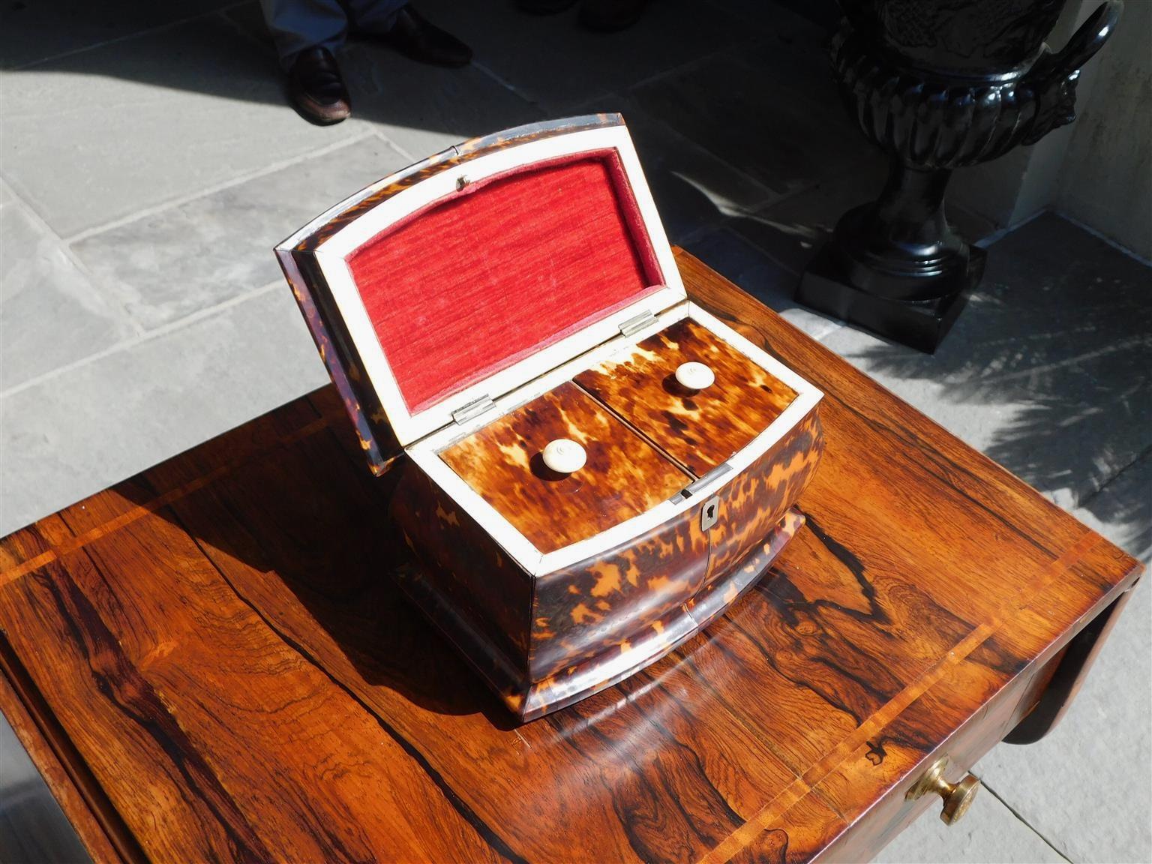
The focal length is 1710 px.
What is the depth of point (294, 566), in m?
0.83
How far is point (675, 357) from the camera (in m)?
0.82
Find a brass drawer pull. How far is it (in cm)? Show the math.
Location: (946, 790)
Edges: (919, 779), (971, 802)
Size in the image = √((971 − 919)² + (802 − 779)²) = 57 px
Real size ≈ 2.7 cm
Depth = focal length × real size ÷ size in the image = 1710 × 2.7 ÷ 57 = 81.0 cm
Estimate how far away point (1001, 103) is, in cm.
119.0
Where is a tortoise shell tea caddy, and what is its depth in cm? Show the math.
Location: (553, 409)
Edges: (424, 160), (673, 644)
Size in the image = √((673 − 424)² + (644 − 160)²) = 544 px
Real size ≈ 24.9 cm
Depth = focal length × real size ÷ size in the image = 1710 × 24.9 ÷ 544 = 78.3 cm
